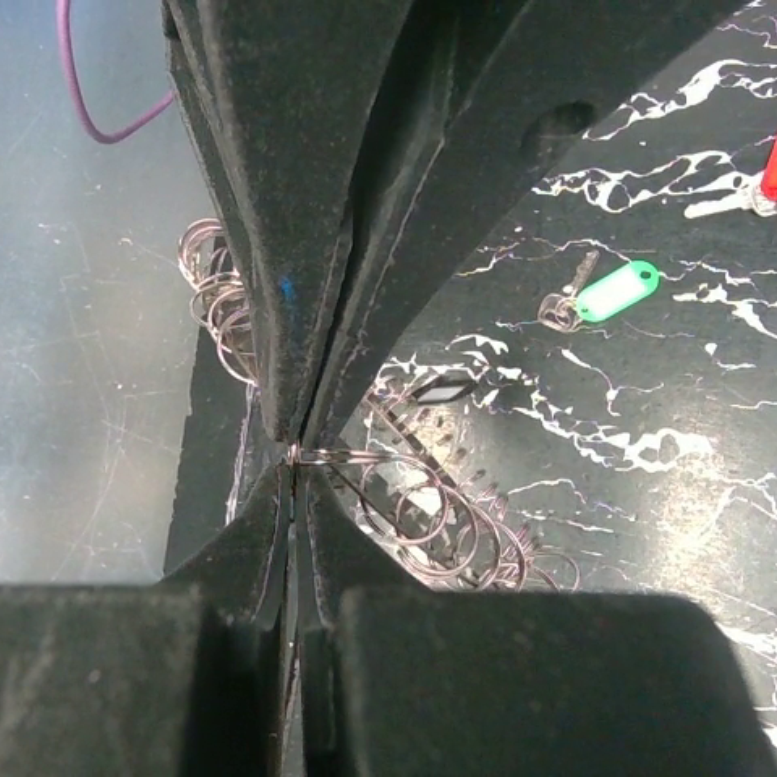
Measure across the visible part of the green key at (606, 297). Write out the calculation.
Actual size ≈ 5.1 cm
Edges: (578, 313), (656, 269)
Size in the image = √((656 - 578)² + (313 - 269)²) = 90 px
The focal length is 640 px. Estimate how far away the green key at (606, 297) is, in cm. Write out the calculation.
Depth = focal length × actual size / size in the image = 640 × 5.1 / 90 = 36.3 cm
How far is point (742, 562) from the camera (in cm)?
34.4
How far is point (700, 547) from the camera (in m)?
0.35
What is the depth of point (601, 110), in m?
0.07
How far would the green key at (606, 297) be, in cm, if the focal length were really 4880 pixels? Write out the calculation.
Depth = focal length × actual size / size in the image = 4880 × 5.1 / 90 = 276.5 cm
